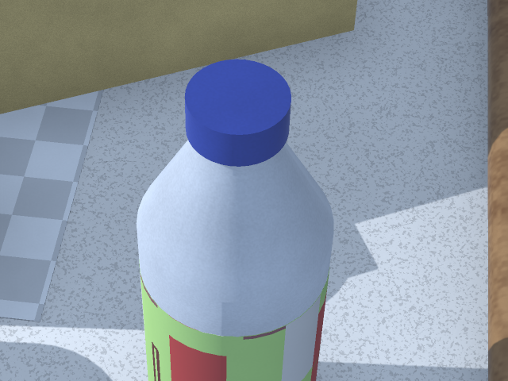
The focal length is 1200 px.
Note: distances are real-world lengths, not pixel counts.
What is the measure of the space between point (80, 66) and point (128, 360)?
0.16 metres

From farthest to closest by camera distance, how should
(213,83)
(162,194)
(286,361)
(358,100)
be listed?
1. (358,100)
2. (286,361)
3. (162,194)
4. (213,83)

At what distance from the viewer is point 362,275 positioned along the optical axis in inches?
20.75

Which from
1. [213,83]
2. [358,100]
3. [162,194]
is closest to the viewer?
[213,83]

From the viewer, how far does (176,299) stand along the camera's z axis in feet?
1.21

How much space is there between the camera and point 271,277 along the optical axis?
1.177 ft

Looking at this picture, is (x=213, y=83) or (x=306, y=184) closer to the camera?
(x=213, y=83)

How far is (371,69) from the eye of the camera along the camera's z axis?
2.009 feet

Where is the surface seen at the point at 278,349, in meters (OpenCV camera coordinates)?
(0.008, 0.051, 0.386)

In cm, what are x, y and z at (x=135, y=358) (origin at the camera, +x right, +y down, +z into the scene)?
(-4.9, 6.9, 49.7)

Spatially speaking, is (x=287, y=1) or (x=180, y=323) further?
(x=287, y=1)

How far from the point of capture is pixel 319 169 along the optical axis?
0.57m

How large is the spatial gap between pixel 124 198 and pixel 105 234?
0.074ft

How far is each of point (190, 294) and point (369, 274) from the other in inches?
7.10

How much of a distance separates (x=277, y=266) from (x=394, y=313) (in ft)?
0.55

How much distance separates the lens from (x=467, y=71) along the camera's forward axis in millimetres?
613

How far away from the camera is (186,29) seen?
587 millimetres

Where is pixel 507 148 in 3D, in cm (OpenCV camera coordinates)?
(11.5, -1.9, 54.6)

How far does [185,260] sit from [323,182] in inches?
8.31

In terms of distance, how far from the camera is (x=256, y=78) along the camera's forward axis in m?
0.34

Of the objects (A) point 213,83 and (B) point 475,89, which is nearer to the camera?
(A) point 213,83

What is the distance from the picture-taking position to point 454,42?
0.63 m

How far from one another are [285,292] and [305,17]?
0.28 metres
